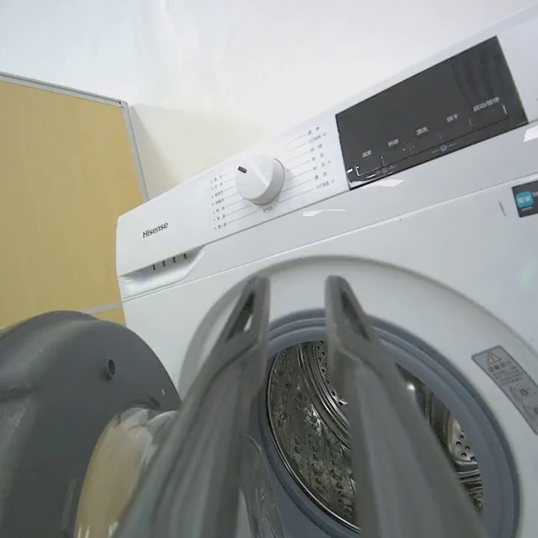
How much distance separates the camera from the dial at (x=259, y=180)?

That's 389 millimeters.

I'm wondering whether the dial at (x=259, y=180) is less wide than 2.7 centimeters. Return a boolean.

False

